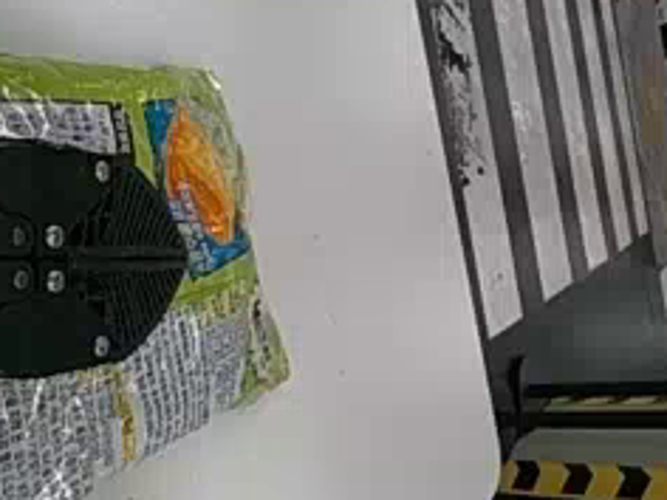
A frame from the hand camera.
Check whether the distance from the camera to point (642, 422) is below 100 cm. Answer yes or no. no
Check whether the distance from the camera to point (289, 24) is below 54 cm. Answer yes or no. yes
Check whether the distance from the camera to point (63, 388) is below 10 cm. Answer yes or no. no
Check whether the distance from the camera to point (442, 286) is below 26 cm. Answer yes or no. no
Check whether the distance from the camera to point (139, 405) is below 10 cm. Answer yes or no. no
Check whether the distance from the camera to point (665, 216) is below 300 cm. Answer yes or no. no
